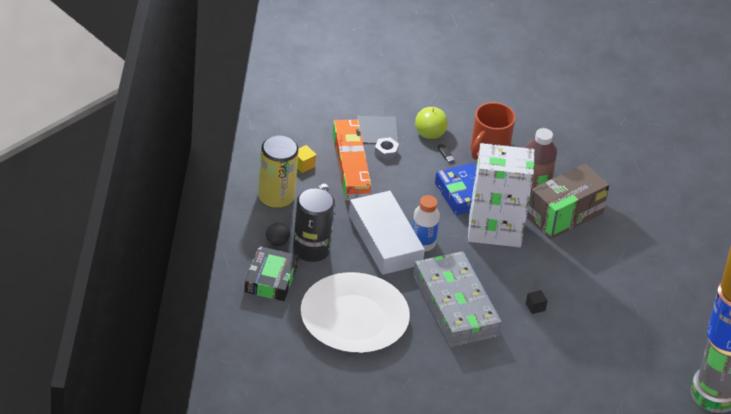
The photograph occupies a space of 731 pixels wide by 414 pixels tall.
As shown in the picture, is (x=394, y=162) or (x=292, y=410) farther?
(x=394, y=162)

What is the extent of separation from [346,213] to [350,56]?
428 millimetres

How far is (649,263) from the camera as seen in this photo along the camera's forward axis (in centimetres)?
454.1

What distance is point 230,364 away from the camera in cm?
428.8

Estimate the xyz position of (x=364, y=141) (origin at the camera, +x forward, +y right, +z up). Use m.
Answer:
(4.705, -0.002, 0.121)

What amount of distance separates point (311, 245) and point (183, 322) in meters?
1.189

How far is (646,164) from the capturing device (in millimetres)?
4726

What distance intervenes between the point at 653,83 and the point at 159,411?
1.289 metres

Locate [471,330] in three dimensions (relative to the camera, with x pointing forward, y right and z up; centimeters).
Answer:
(434.6, 18.1, -21.0)

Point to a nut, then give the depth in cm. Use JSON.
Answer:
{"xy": [384, 146], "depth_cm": 469.4}

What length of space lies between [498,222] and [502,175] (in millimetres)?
113

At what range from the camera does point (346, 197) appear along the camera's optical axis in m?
4.584

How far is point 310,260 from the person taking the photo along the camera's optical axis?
14.656 ft

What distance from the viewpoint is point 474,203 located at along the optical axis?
14.682 ft

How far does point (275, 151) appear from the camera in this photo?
4.491 meters

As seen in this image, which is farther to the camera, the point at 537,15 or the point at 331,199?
the point at 537,15

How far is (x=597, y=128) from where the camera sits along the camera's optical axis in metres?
4.787
